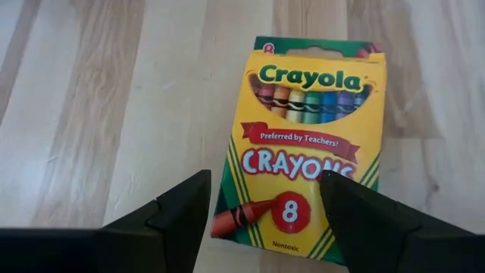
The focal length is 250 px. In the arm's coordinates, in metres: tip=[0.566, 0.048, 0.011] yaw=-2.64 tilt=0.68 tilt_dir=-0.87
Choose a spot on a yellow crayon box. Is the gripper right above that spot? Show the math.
Yellow crayon box: at (311, 136)
Spot straight below the gripper: (267, 180)
Gap right in the picture ≈ 0.021 m
Gap up in the picture ≈ 0.019 m
Picture right, in the arm's axes = (cos(yaw), sin(yaw)) = (cos(-2.64), sin(-2.64)) = (-0.877, -0.481)
Picture up, in the arm's axes = (-sin(yaw), cos(yaw)) = (0.481, -0.877)
Move = gap right * picture right + gap up * picture up = 0.021 * (-0.877, -0.481) + 0.019 * (0.481, -0.877) = (-0.009, -0.027) m
Target = tip + move = (0.566, 0.048) + (-0.009, -0.027) = (0.557, 0.021) m
Length of the move = sqrt((-0.009)^2 + (-0.027)^2) = 0.028 m
Lined up (within 0.02 m)? 0.028 >= 0.02, so no
